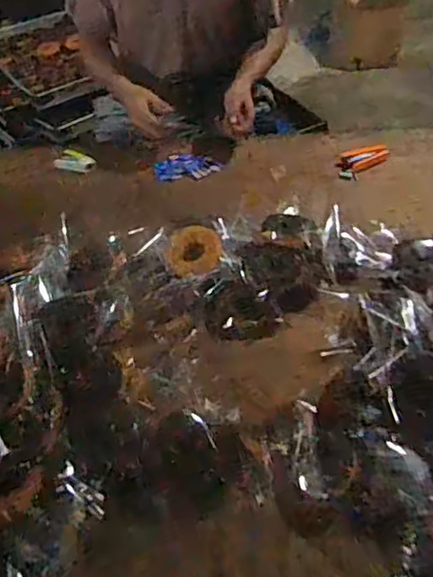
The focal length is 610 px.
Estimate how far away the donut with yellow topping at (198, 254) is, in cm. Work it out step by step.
Endpoints: (168, 251), (222, 251)
Actual size ≈ 8.9 cm
Size in pixels = 222 − 168 = 54 px
Distance = focal length × actual size ÷ size in pixels = 610 × 8.9 ÷ 54 = 100.5 cm
